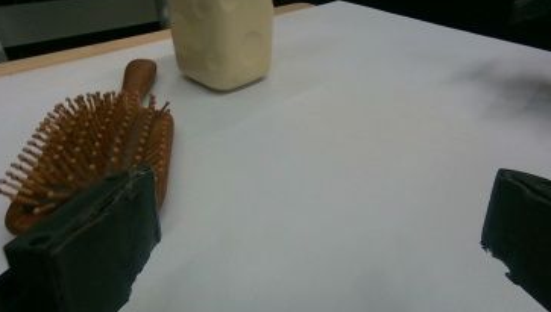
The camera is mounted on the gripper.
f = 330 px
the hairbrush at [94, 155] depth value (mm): 199
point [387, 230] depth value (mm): 200
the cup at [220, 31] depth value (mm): 294
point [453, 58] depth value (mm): 458
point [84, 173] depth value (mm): 187
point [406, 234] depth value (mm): 199
